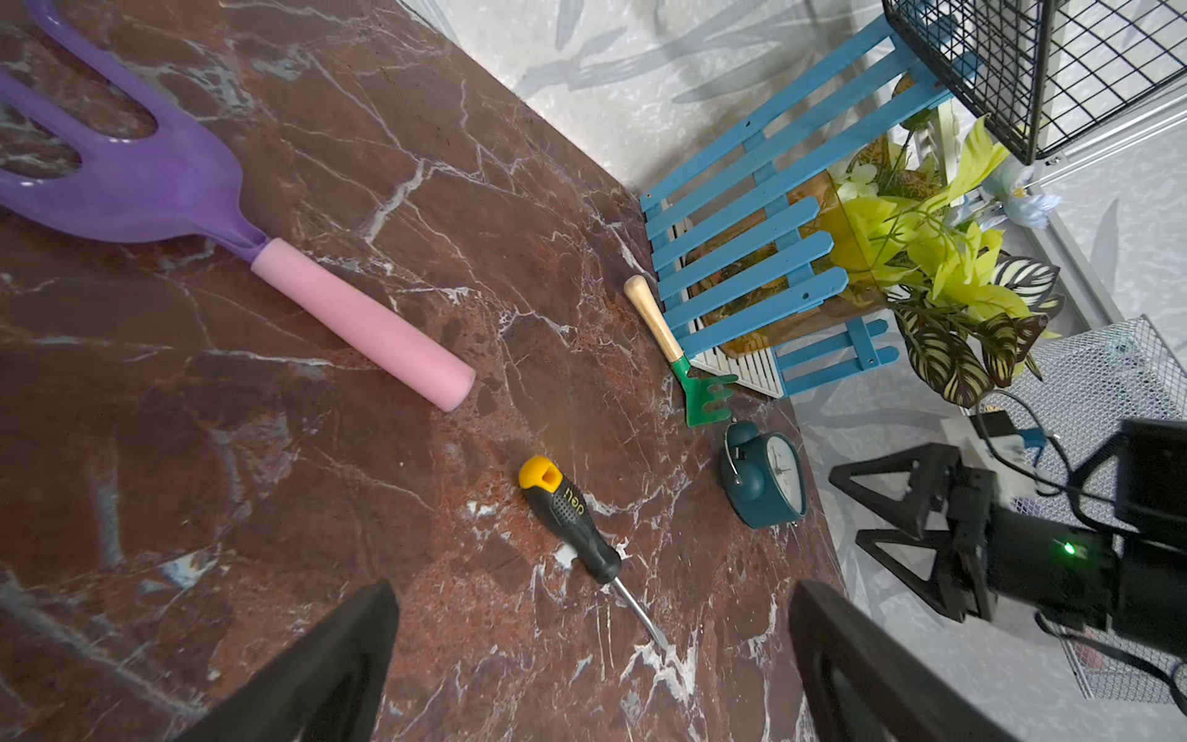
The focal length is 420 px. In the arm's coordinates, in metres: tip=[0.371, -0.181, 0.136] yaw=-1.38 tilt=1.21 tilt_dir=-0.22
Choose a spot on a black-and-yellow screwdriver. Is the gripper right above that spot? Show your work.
Black-and-yellow screwdriver: at (554, 496)
Going straight down, the gripper lands at: (366, 626)
Error right in the picture ≈ 0.076 m
Error up in the picture ≈ 0.061 m
Picture right, in the arm's axes = (cos(yaw), sin(yaw)) = (cos(-1.38), sin(-1.38)) = (0.190, -0.982)
Picture up, in the arm's axes = (-sin(yaw), cos(yaw)) = (0.982, 0.190)
Move = error right · picture right + error up · picture up = 0.076 · (0.190, -0.982) + 0.061 · (0.982, 0.190) = (0.074, -0.063) m
New position = tip + move = (0.371, -0.181) + (0.074, -0.063) = (0.445, -0.244) m
Length of the move = √(0.074² + (-0.063)²) = 0.097 m
Lined up (within 0.02 m)? 0.097 ≥ 0.02, so no
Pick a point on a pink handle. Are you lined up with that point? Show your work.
Pink handle: at (365, 323)
Going straight down, the gripper lands at: (366, 626)
Error right in the picture ≈ -0.040 m
Error up in the picture ≈ 0.111 m
Picture right, in the arm's axes = (cos(yaw), sin(yaw)) = (cos(-1.38), sin(-1.38)) = (0.190, -0.982)
Picture up, in the arm's axes = (-sin(yaw), cos(yaw)) = (0.982, 0.190)
Move = error right · picture right + error up · picture up = -0.040 · (0.190, -0.982) + 0.111 · (0.982, 0.190) = (0.101, 0.060) m
New position = tip + move = (0.371, -0.181) + (0.101, 0.060) = (0.472, -0.121) m
Length of the move = √(0.101² + 0.060²) = 0.117 m
Lined up (within 0.02 m)? 0.117 ≥ 0.02, so no
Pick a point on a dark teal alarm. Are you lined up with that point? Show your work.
Dark teal alarm: at (760, 462)
Going straight down, the gripper lands at: (366, 626)
Error right in the picture ≈ 0.319 m
Error up in the picture ≈ 0.138 m
Picture right, in the arm's axes = (cos(yaw), sin(yaw)) = (cos(-1.38), sin(-1.38)) = (0.190, -0.982)
Picture up, in the arm's axes = (-sin(yaw), cos(yaw)) = (0.982, 0.190)
Move = error right · picture right + error up · picture up = 0.319 · (0.190, -0.982) + 0.138 · (0.982, 0.190) = (0.196, -0.287) m
New position = tip + move = (0.371, -0.181) + (0.196, -0.287) = (0.567, -0.468) m
Length of the move = √(0.196² + (-0.287)²) = 0.348 m
Lined up (within 0.02 m)? 0.348 ≥ 0.02, so no
